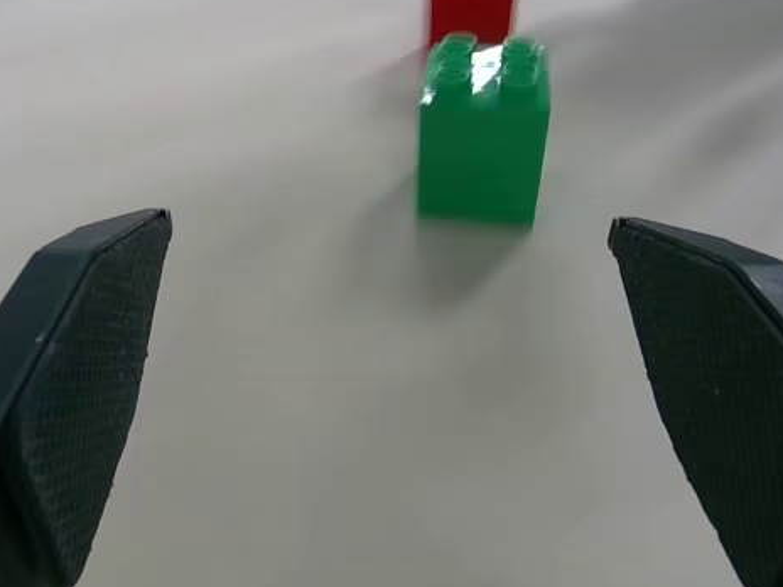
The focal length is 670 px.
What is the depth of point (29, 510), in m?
0.061
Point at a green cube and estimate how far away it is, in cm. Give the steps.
Position in the image: (486, 95)
Endpoints: (420, 123), (545, 133)
Size in the image = √((545 − 420)² + (133 − 123)²) = 125 px
Actual size ≈ 3.2 cm
Distance from the camera = focal length × actual size ÷ size in the image = 670 × 3.2 ÷ 125 = 17.2 cm
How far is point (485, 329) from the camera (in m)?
0.151
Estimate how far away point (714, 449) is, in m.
0.074
